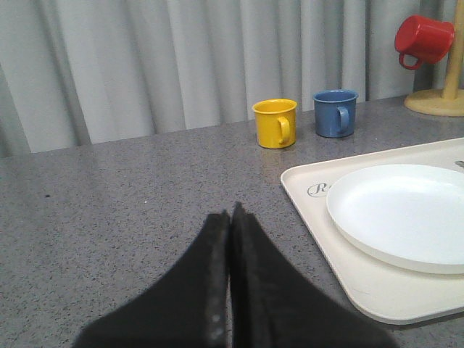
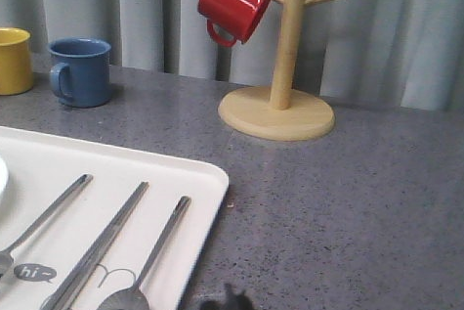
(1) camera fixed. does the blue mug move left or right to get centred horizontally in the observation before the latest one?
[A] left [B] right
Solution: A
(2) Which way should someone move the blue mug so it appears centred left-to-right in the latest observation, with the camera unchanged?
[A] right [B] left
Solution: A
